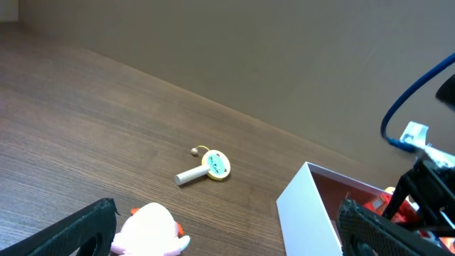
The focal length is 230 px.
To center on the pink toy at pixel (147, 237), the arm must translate left.
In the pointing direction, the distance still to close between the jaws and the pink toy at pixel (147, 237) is 71 mm.
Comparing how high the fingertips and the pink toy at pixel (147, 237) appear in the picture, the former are higher.
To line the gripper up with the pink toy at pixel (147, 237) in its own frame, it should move 72 mm left and 107 mm down.
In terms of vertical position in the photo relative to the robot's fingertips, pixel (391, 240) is further down.
